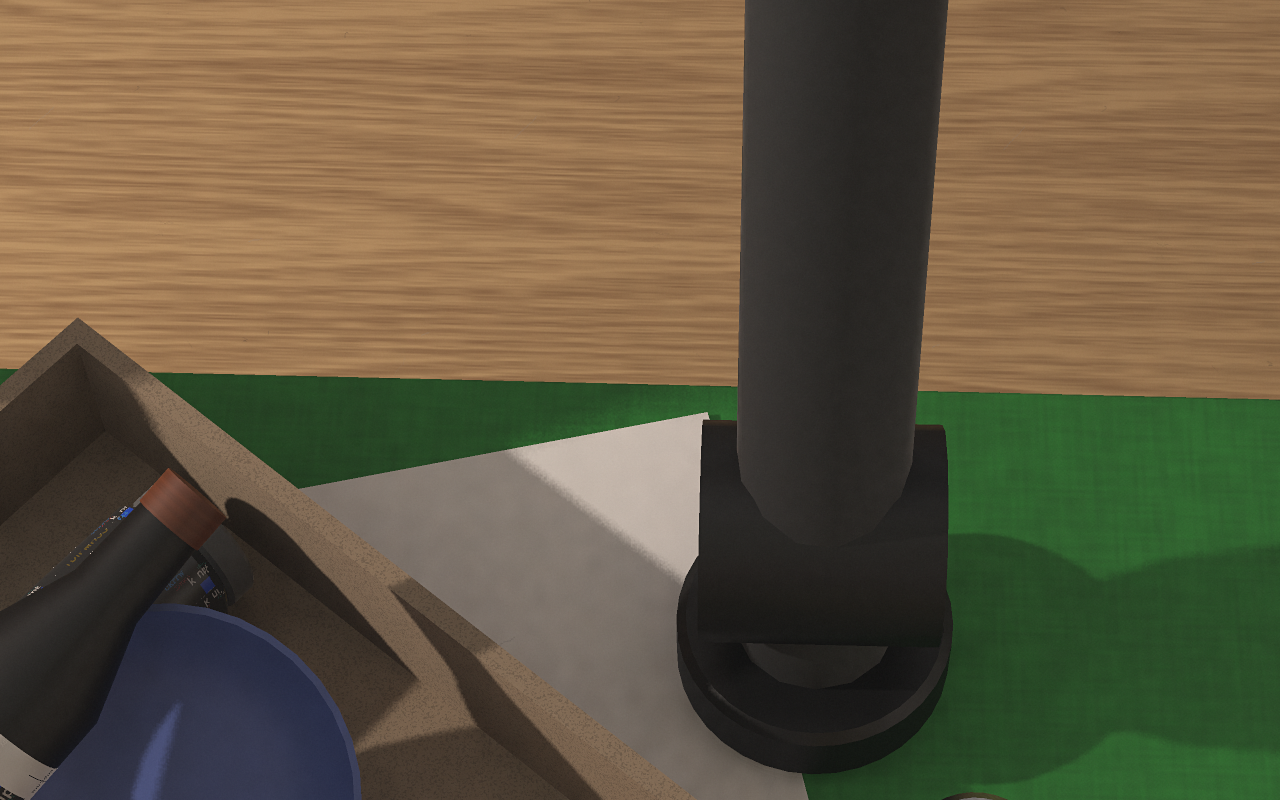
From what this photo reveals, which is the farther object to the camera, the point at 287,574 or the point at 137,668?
the point at 287,574

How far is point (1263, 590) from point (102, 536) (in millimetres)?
498

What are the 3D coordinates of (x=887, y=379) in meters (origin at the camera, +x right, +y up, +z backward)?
(0.091, 0.007, -1.095)

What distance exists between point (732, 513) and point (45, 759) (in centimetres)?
28.0

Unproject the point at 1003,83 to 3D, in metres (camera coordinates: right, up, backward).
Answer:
(0.270, 0.235, -2.221)

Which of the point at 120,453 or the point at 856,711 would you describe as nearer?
the point at 856,711

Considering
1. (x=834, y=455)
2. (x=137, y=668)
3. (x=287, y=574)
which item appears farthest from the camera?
(x=287, y=574)

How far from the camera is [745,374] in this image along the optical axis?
3.658ft

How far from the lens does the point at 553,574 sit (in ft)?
4.288

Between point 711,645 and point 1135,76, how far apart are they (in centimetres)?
108.7

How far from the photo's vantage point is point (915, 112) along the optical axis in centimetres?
101.1

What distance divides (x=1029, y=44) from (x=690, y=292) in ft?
1.108

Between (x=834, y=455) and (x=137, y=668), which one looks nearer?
(x=834, y=455)

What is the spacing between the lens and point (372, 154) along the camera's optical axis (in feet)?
7.208

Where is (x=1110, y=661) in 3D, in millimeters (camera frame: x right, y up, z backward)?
(202, -112, -1282)

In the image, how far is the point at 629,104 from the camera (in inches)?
87.29

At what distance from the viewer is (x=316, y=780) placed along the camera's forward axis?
1.209m

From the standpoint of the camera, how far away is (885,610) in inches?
45.66

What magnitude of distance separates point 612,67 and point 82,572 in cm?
114.0

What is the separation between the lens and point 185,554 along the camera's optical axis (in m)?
1.164

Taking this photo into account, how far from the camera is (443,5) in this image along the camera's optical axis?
2.270 metres

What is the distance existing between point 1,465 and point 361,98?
3.173ft

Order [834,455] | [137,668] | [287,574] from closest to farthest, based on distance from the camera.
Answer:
1. [834,455]
2. [137,668]
3. [287,574]
